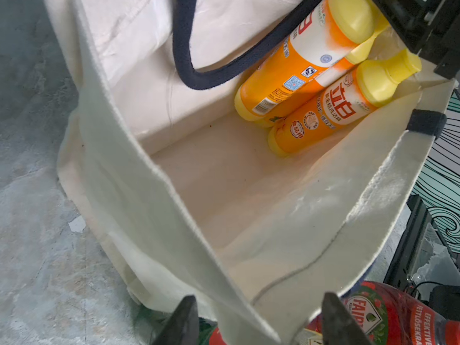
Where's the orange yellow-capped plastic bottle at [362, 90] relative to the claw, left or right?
Pretty sure it's right.
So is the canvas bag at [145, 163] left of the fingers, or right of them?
left
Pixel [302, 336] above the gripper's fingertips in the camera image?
No.
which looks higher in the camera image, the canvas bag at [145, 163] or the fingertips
The canvas bag at [145, 163] is higher in the camera image.
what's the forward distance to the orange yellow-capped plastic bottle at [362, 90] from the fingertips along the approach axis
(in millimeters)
231 millimeters more.
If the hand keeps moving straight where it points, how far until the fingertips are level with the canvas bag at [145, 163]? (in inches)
Something like 0.6 inches.
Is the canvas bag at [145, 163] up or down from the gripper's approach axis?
Go up.
